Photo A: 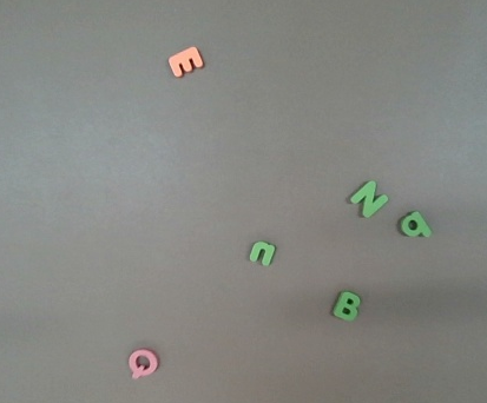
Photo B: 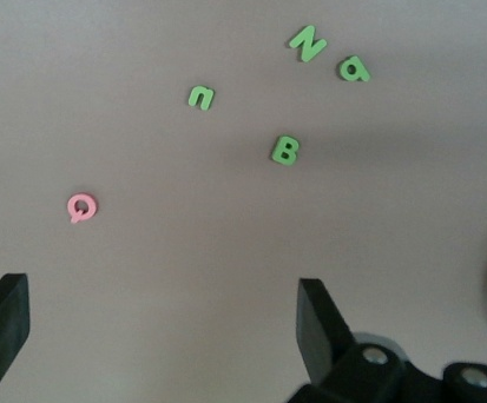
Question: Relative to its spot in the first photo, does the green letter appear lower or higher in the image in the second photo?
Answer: higher

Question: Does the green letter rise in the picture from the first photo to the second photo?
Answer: yes

